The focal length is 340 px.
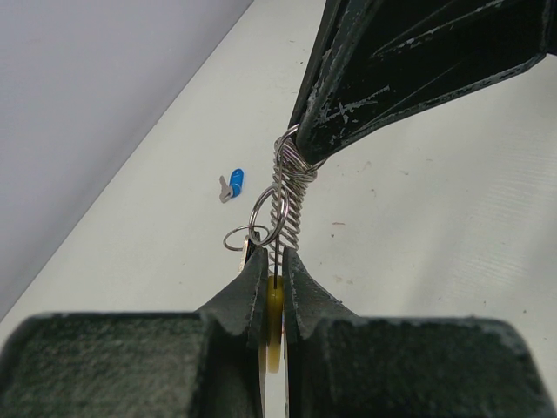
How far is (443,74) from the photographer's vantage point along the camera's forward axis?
111mm

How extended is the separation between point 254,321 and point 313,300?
21 millimetres

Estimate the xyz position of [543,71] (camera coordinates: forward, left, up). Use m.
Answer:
(0.390, -0.305, 0.162)

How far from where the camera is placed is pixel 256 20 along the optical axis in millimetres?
741

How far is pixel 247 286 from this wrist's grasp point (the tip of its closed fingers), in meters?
0.053

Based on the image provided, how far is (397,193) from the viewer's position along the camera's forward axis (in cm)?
38.6

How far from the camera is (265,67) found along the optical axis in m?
0.630

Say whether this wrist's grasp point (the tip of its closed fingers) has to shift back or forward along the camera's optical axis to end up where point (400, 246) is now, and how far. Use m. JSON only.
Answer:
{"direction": "forward", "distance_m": 0.204}

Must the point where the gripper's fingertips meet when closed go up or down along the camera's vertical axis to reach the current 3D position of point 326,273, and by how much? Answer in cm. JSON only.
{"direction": "down", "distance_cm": 4.8}

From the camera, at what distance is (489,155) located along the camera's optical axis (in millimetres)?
365

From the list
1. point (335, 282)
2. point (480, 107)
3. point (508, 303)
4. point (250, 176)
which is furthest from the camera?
point (250, 176)

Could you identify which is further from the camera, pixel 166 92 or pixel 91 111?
pixel 166 92

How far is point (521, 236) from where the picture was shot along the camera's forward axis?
1.021 feet

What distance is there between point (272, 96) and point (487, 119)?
1.068 feet

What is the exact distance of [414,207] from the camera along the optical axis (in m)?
0.369

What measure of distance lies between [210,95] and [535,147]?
0.530m

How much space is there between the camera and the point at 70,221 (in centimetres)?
63.1

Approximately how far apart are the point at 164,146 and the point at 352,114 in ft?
1.903

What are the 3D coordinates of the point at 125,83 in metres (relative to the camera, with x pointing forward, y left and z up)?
(0.642, 0.291, 0.245)

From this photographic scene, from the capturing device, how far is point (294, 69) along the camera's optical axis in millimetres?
589

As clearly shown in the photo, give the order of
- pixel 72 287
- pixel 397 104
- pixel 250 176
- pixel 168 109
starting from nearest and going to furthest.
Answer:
pixel 397 104
pixel 250 176
pixel 72 287
pixel 168 109

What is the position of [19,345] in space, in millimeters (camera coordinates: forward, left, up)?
(33, 25, -13)

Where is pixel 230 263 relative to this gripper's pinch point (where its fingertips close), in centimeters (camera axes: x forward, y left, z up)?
(28.3, 6.2, -4.6)

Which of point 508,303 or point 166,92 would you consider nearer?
point 508,303

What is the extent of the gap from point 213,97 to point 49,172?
1.047ft

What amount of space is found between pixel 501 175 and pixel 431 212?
0.079 m

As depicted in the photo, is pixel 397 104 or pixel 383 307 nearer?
pixel 397 104
